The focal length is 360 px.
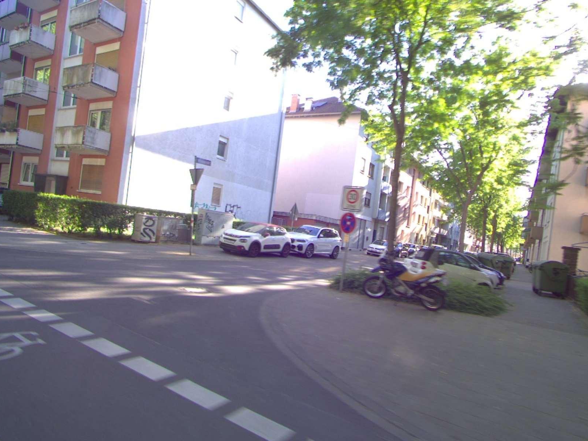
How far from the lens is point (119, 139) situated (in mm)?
17249

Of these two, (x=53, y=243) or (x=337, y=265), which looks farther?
(x=337, y=265)

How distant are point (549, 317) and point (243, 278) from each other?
832cm

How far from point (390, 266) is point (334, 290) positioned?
2.22 meters

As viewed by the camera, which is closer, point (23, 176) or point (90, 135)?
point (90, 135)

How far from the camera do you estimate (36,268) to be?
7551mm

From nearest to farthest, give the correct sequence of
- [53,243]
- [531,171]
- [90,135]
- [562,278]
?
[531,171] → [53,243] → [562,278] → [90,135]

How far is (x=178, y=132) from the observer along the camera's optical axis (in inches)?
765

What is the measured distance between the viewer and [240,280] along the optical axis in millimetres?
9893

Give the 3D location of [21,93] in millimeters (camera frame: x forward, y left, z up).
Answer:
(20186, 14692, 6611)

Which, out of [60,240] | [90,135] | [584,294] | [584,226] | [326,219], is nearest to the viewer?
[584,294]

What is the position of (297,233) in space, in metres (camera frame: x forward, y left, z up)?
(20.66, -0.19, -0.71)

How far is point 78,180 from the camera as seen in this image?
18.8 m

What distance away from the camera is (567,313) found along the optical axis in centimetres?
1048

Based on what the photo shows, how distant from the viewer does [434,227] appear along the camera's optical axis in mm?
64427

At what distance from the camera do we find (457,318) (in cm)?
798

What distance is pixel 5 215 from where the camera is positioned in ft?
53.8

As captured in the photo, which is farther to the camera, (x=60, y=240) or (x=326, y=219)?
(x=326, y=219)

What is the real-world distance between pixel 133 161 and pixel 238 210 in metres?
7.98

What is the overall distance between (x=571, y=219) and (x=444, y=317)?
1993 cm

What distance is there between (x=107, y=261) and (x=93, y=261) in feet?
1.35

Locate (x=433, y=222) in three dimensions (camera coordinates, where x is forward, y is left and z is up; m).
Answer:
(68.05, -26.41, -0.33)

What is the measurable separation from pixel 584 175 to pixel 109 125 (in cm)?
2699
